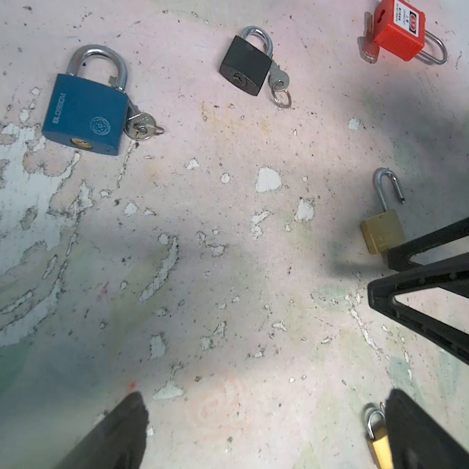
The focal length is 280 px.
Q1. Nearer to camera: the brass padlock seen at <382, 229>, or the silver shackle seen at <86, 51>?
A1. the silver shackle

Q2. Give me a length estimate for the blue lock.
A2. ~67 millimeters

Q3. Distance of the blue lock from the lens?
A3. ~159 millimeters

